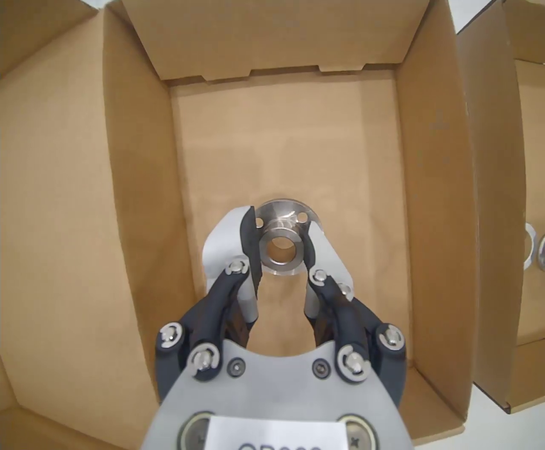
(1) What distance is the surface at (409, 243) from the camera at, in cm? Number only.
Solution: 18.1
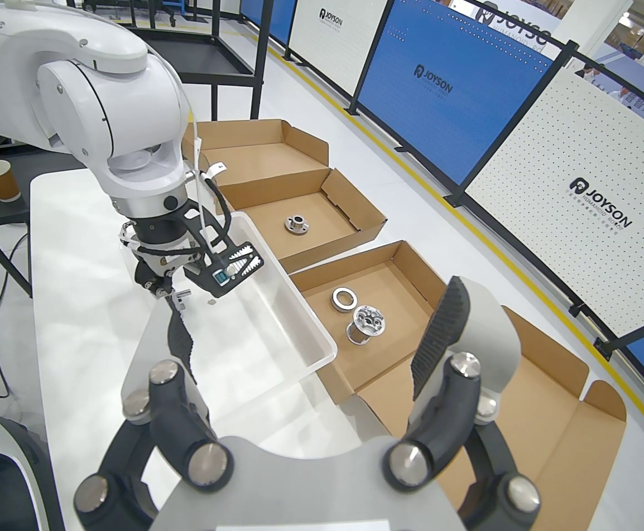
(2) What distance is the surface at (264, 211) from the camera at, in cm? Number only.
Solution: 59.8
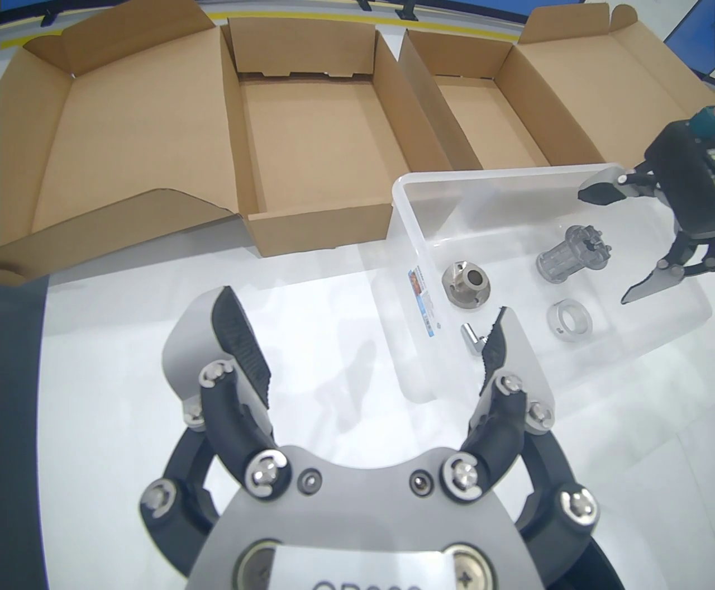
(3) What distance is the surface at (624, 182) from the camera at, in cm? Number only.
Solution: 23.2
